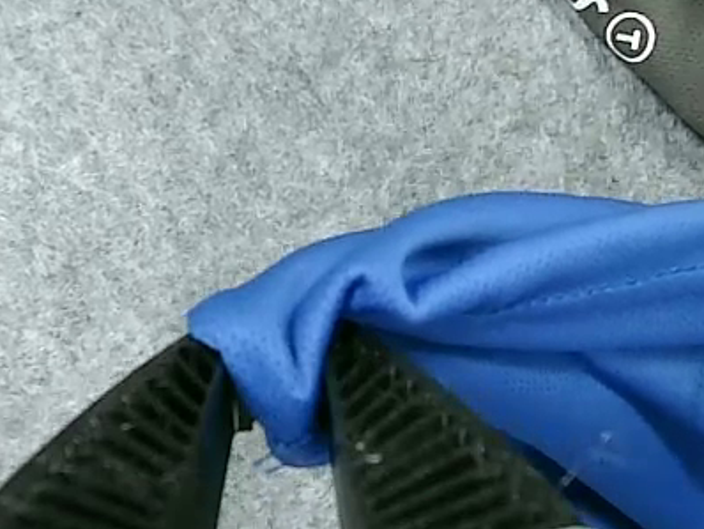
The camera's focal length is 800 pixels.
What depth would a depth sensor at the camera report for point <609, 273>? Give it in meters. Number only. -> 0.137
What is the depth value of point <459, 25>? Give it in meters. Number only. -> 0.195
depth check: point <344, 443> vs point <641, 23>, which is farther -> point <641, 23>
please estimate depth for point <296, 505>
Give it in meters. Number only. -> 0.211
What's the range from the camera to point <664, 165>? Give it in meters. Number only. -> 0.201
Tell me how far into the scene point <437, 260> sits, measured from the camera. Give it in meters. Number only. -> 0.134
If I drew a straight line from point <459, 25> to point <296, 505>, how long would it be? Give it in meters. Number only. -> 0.127
